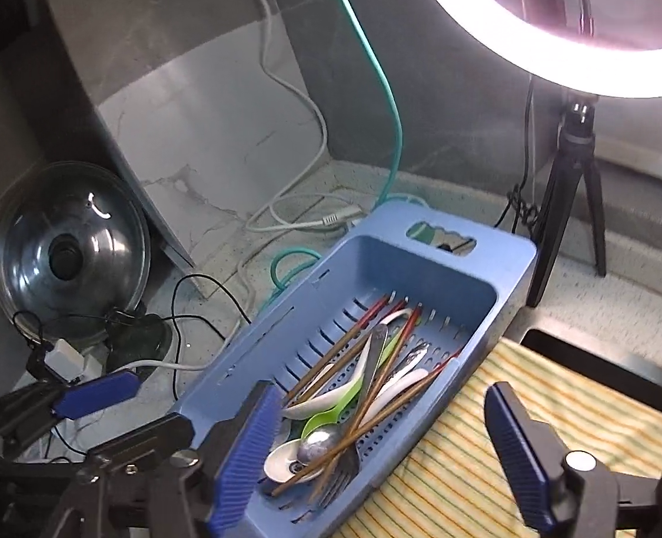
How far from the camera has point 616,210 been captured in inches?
11.05

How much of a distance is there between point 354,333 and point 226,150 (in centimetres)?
30.5

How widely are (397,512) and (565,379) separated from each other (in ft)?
0.53

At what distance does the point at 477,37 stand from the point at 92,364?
0.58 meters

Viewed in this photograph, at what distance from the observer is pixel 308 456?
25.8 centimetres

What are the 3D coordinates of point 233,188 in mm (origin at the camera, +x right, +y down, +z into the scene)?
(-140, -115, 500)

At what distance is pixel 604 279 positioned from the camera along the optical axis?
0.32 m

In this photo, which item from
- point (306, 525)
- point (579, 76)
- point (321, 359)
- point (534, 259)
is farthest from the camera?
point (321, 359)

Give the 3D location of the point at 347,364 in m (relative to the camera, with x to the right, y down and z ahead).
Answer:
(0.015, 0.092, 0.345)

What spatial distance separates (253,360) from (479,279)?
21.3 cm

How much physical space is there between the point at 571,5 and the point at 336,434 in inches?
17.11

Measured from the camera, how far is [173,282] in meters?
0.58

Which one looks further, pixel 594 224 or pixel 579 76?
pixel 594 224

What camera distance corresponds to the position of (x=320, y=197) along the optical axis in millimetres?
597

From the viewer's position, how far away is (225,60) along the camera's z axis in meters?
0.41

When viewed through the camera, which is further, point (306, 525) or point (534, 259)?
point (534, 259)

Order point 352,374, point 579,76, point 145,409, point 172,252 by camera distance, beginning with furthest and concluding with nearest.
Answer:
1. point 172,252
2. point 145,409
3. point 352,374
4. point 579,76

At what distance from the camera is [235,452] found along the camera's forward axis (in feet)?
0.26

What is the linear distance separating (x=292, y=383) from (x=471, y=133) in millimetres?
332

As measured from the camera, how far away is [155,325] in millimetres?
486

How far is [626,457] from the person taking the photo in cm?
16.7

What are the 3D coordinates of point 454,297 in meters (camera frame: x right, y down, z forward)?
(0.110, 0.025, 0.312)

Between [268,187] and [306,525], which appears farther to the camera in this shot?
[268,187]
